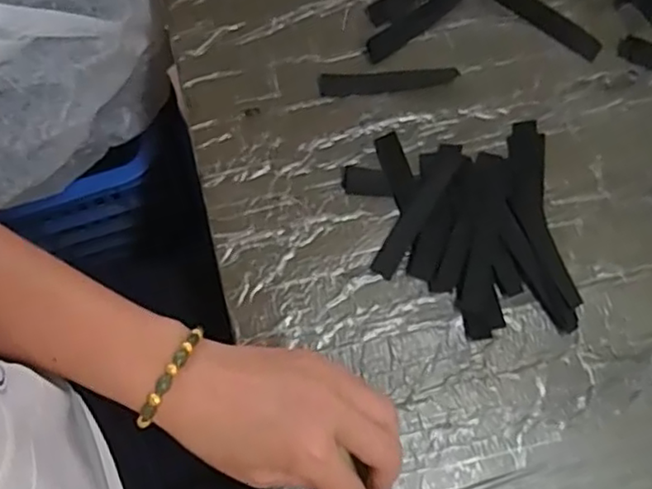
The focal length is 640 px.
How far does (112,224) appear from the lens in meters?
0.717

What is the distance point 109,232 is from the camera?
72.5 cm

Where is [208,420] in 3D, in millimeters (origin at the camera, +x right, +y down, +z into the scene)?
(-58, 87, 317)

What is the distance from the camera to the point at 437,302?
1.306 feet

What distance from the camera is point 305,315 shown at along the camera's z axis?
39.2cm

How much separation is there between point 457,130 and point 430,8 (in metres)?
0.091

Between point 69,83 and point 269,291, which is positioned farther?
point 69,83

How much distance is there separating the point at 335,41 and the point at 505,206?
15.7cm

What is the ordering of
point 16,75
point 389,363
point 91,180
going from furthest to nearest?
1. point 91,180
2. point 16,75
3. point 389,363

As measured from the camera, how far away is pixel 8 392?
26.0 cm

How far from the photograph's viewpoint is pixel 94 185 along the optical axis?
609mm

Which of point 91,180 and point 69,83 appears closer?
point 69,83

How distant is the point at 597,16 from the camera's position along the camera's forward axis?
45.6cm

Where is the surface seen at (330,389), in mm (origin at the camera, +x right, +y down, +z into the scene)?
(2, 74, 327)

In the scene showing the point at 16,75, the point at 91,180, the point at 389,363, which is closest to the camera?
the point at 389,363

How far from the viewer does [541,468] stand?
1.238ft

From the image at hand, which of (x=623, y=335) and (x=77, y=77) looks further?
(x=77, y=77)

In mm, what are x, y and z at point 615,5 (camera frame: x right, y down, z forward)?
(202, -167, 454)

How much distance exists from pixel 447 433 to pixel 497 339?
6.5cm

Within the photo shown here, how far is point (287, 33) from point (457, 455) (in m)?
0.292

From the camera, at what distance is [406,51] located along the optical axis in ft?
1.443

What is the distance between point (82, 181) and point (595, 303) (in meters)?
0.455

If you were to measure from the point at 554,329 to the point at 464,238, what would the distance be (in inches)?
3.09
